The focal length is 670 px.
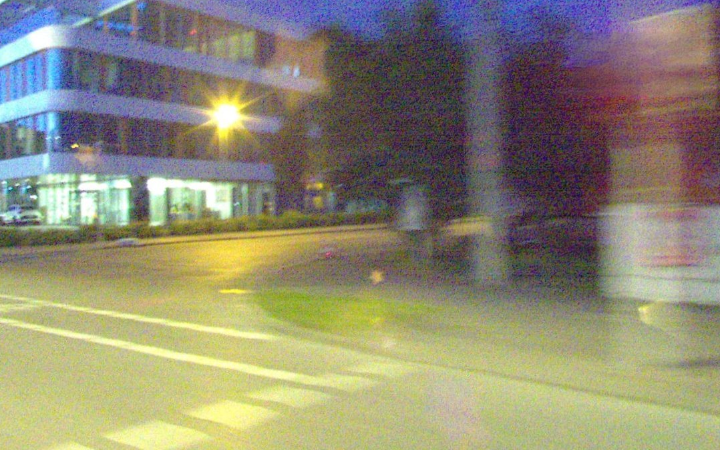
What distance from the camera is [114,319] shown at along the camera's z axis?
12.0 metres

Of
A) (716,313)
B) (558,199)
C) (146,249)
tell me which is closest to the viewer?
(716,313)

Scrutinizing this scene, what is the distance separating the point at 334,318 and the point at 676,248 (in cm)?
522

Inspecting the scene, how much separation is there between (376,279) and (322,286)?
1.41 meters

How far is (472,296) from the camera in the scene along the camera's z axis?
1279 centimetres

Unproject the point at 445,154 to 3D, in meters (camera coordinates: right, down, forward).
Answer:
(1.96, -1.61, 15.78)

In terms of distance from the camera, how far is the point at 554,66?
52.6 feet

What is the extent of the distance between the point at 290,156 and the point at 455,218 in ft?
92.5

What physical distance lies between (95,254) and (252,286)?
1411 centimetres

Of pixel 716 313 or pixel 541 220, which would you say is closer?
pixel 716 313

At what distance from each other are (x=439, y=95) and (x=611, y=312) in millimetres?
6812

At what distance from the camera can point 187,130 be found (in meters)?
43.2

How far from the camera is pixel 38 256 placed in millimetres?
26988

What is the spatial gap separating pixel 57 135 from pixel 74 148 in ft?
3.89

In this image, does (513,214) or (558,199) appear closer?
(558,199)

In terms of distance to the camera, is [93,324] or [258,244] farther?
[258,244]

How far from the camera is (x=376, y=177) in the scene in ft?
52.9

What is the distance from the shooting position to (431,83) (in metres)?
15.6

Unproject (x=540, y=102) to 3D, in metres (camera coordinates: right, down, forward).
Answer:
(3.99, -2.67, 15.27)

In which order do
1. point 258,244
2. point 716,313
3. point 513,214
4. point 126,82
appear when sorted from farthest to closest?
point 126,82 > point 258,244 > point 513,214 > point 716,313

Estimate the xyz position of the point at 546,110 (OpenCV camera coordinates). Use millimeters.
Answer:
(4103, -2492, 15295)

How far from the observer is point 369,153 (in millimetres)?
16419

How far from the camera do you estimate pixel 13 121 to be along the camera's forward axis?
3885 cm
